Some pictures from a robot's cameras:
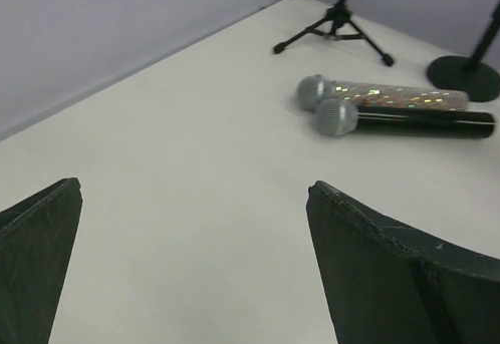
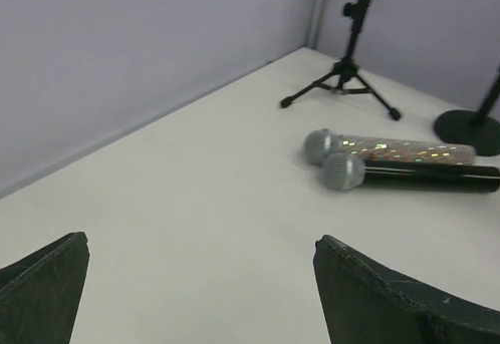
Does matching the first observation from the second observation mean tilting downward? Yes.
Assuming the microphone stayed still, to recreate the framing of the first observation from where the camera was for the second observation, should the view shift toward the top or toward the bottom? Toward the bottom.
